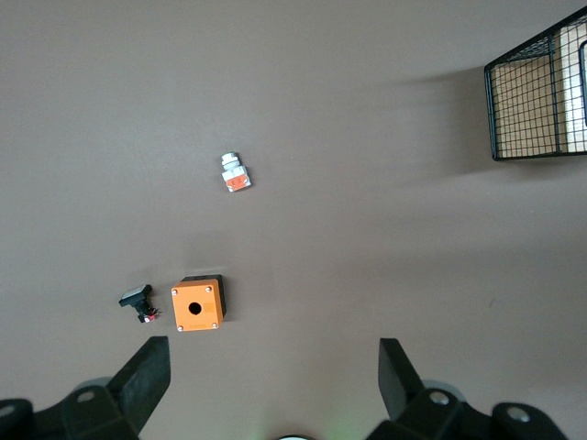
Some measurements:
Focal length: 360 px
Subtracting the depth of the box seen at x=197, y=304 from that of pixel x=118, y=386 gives -0.49 meters.
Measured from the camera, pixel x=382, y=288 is 0.64 meters away.
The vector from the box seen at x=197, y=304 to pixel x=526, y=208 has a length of 0.59 meters.
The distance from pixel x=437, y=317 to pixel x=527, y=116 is 0.36 meters.
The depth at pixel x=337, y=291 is 0.64 meters.
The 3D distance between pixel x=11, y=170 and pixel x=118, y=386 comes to 0.69 meters.
